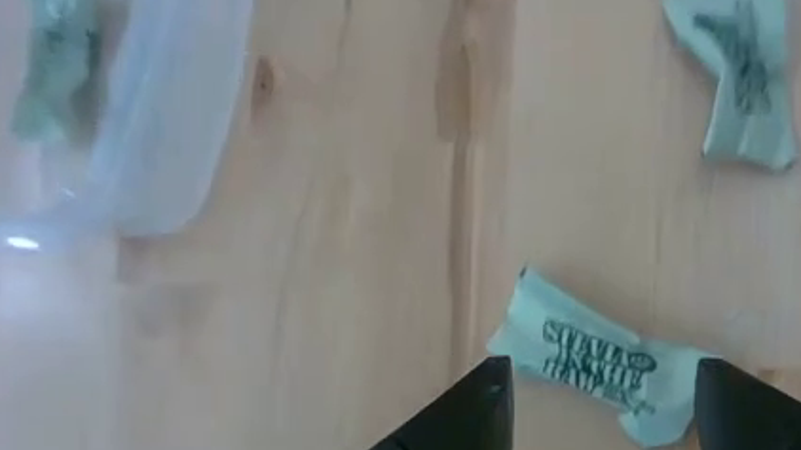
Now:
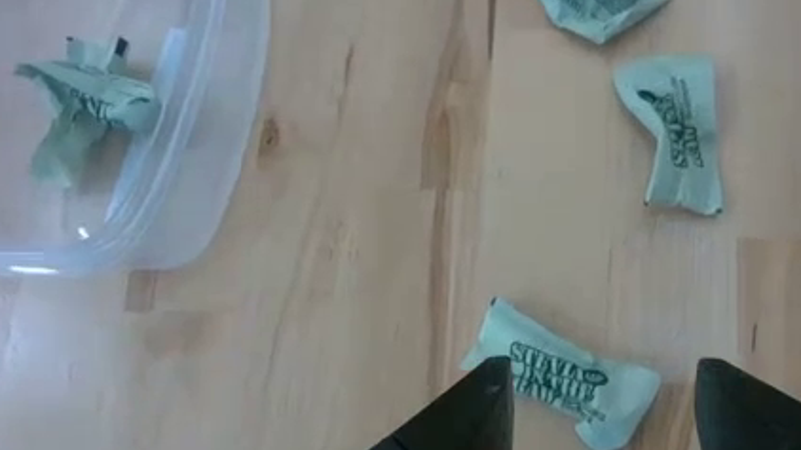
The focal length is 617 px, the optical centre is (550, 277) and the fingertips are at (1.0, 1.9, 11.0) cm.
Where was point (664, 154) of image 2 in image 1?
[726, 97]
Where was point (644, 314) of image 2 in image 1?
[699, 287]
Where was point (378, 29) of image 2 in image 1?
out of view
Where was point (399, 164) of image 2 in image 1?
[410, 113]
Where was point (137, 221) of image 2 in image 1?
[121, 182]
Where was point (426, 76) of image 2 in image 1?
[438, 2]
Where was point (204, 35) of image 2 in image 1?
out of view
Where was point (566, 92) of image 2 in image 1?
[606, 22]
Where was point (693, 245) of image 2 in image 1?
[759, 205]
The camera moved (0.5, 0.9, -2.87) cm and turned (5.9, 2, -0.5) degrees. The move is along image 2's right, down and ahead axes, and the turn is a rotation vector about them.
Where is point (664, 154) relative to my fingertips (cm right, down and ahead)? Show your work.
Match in image 1: (726, 97)
Lens distortion: small
Without the rotation = (726, 97) rotated by (-5.9, -2, 0.5) degrees = (700, 167)
Disparity in x = 700 - 664 = 36 px
Pixels from centre = 700 - 550 = 150 px
Depth = (focal length × move right - pixels from centre × move ahead) / disparity = (617 × 0.5 - 150 × (-2.87)) / 36 = (308.5 - (-430.5)) / 36 = 739 / 36 = 20.5 cm
Right of the camera = (x - centre x) × depth / focal length = (664 - 550) × 20.5 / 617 = 3.8 cm
Down from the camera = (y - centre y) × depth / focal length = (154 - 277) × 20.5 / 617 = -4.1 cm
From the fingertips = (right, down, depth) - fingertips = (3.8, -4.1, 20.5) - (1.0, 1.9, 11.0) = (2.8, -6.0, 9.5) cm
If I closed now, would that point be between the fingertips? no
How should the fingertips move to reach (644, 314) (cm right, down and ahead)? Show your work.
Match in image 1: (699, 287)
Lens distortion: small
Without the rotation = (699, 287) rotated by (-5.9, -2, 0.5) degrees = (677, 352)
Disparity in y = 352 - 314 = 38 px
Pixels from centre = 352 - 277 = 75 px
Depth = (focal length × move down - pixels from centre × move ahead) / disparity = (617 × 0.9 - 75 × (-2.87)) / 38 = (555.3 - (-215.25)) / 38 = 770.55 / 38 = 20.3 cm
Right of the camera = (x - centre x) × depth / focal length = (644 - 550) × 20.3 / 617 = 3.1 cm
Down from the camera = (y - centre y) × depth / focal length = (314 - 277) × 20.3 / 617 = 1.2 cm
From the fingertips = (right, down, depth) - fingertips = (3.1, 1.2, 20.3) - (1.0, 1.9, 11.0) = (2.1, -0.7, 9.3) cm
If I closed now, would that point be between the fingertips? no
